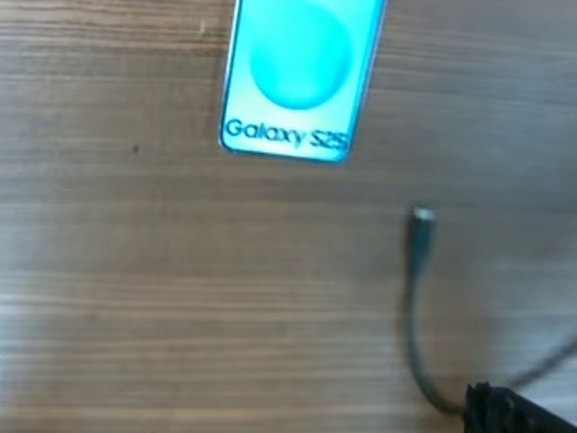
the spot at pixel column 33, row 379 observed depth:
0.30 m
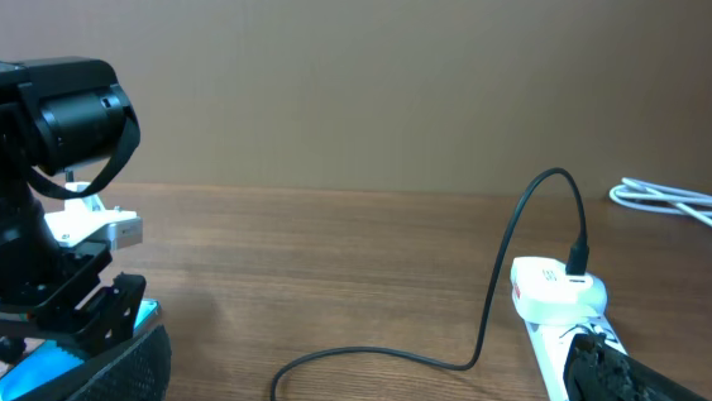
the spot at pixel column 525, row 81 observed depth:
0.56 m
